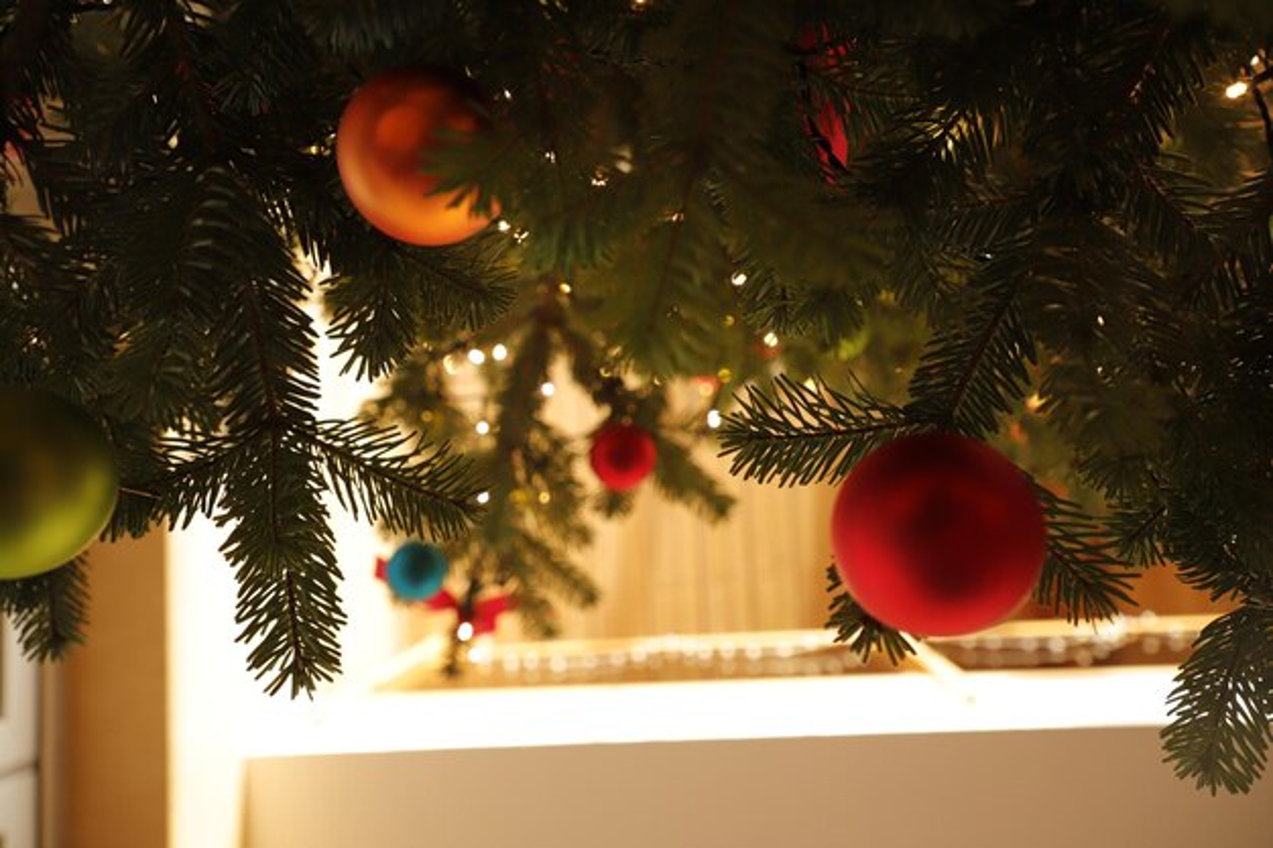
Query: How much is the width of the christmas tree branch @ (x=806, y=432)? Don't use digits.
Result: forty-four millimetres
Query: Give me the width of the orange christmas ball @ (x=403, y=155), please. Don't use digits.
Result: sixty-six millimetres
Query: Hey, how wide's the hanging ornament @ (x=938, y=535)? Don't use digits.
Result: seventy-five millimetres
Query: The christmas tree branch @ (x=806, y=432) and the hanging ornament @ (x=938, y=535): which of them is farther from the lens?
Result: the christmas tree branch
